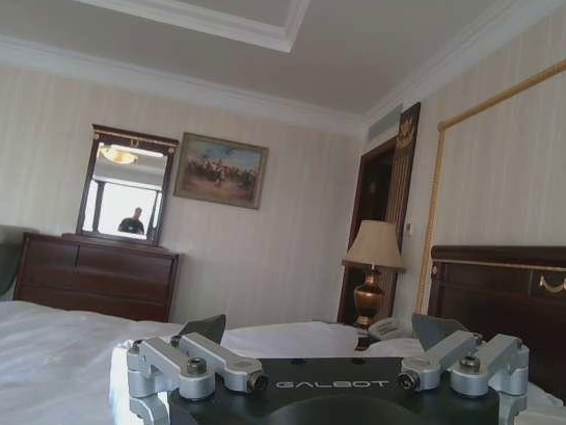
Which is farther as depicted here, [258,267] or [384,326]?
[258,267]

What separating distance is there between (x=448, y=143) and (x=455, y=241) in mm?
638

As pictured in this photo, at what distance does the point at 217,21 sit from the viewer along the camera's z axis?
2.913 metres

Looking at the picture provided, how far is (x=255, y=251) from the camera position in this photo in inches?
150.10

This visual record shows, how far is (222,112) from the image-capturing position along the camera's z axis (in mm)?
3862

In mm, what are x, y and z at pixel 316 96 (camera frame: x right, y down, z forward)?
(302, -1048, 3734)

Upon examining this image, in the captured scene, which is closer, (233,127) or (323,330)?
(323,330)

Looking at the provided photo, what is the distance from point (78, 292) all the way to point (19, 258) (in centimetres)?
57.3

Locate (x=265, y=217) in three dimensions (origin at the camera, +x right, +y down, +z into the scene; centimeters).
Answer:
(-16.2, 5.1, 385.5)

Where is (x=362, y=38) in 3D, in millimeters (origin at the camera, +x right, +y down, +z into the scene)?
(525, -1134, 2702)

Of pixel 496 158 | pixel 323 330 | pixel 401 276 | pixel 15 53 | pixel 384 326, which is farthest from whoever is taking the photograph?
pixel 15 53

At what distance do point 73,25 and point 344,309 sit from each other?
10.480 ft

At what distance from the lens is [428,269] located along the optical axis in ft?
7.904

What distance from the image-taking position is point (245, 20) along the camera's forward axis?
2911 millimetres

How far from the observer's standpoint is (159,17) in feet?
9.393

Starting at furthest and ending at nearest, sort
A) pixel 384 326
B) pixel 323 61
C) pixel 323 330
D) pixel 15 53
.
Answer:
1. pixel 15 53
2. pixel 323 61
3. pixel 384 326
4. pixel 323 330

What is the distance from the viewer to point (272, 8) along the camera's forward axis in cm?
274.0

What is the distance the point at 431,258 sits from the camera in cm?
226.9

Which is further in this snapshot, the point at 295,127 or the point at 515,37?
the point at 295,127

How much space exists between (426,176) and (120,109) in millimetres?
2679

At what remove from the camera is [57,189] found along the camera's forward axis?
3568mm

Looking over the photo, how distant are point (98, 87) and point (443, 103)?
9.495ft

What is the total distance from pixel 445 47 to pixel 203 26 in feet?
5.342
